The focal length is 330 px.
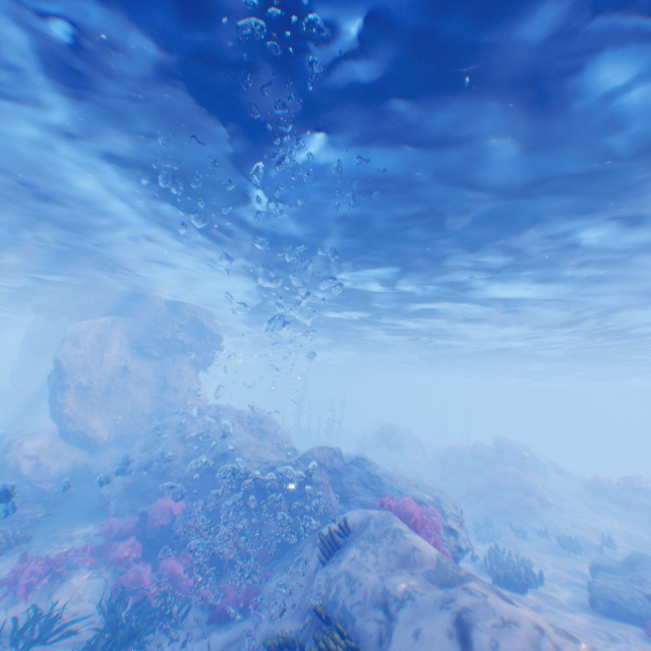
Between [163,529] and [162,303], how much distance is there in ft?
52.7

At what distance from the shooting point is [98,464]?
56.0ft

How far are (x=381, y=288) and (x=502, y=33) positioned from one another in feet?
42.6

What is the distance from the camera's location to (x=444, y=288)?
17422 mm

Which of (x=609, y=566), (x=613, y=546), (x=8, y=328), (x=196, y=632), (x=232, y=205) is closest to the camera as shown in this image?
(x=196, y=632)

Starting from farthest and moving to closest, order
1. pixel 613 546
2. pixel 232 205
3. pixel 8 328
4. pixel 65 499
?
1. pixel 8 328
2. pixel 613 546
3. pixel 65 499
4. pixel 232 205

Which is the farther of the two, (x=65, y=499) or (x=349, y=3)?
(x=65, y=499)

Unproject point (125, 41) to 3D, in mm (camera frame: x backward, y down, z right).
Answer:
(-6297, -5500, -3867)

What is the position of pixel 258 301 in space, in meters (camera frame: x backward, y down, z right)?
(-23.02, -1.69, -4.71)

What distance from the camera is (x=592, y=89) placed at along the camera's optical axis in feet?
21.0

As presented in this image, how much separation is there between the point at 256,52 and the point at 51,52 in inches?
169

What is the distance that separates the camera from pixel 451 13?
540 cm

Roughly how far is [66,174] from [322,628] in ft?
47.1

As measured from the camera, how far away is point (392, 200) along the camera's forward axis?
10.4 m

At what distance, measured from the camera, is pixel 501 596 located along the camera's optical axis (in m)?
6.41

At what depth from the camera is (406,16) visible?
550 cm

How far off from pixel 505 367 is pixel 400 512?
39.9 meters

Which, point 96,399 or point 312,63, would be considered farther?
point 96,399

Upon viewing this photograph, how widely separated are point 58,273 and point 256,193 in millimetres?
17866

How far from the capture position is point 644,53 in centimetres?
571

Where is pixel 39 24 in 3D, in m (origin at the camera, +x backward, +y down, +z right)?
(-6.14, -5.67, -5.41)

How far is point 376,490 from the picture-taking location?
44.1ft

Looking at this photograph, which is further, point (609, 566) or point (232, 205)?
point (609, 566)
